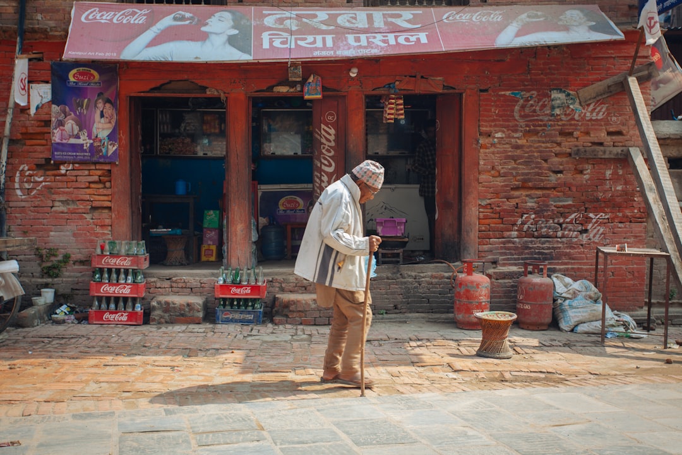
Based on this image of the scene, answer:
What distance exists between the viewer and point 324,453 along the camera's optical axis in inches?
165

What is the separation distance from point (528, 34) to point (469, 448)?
237 inches

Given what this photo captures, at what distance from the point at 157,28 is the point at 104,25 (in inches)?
26.8

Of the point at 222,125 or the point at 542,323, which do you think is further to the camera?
the point at 222,125

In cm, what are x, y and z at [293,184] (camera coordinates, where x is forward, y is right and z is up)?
(1169, -83, 75)

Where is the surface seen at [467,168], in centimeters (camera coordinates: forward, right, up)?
(927, 177, 83)

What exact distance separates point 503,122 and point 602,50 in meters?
1.71

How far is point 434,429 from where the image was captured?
15.4 feet

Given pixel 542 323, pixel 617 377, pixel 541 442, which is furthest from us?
pixel 542 323

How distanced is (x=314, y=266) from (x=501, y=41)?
14.4 ft

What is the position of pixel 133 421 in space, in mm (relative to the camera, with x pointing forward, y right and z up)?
(4750, -1488, -1388)

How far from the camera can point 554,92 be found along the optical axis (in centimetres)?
927

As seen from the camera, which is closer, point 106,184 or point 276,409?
point 276,409

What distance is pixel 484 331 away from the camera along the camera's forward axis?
7391 mm

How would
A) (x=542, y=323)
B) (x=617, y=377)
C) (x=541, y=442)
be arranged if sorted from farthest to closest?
(x=542, y=323) > (x=617, y=377) > (x=541, y=442)

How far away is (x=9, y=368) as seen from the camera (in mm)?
6629

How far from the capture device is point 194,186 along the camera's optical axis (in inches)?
481

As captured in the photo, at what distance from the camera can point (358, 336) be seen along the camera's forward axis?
19.3 ft

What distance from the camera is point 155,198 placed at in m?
11.1

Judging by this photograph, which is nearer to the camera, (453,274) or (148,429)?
(148,429)

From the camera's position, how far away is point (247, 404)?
5242mm

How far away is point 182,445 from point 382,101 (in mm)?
6400

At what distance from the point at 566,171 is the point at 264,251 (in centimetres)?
497
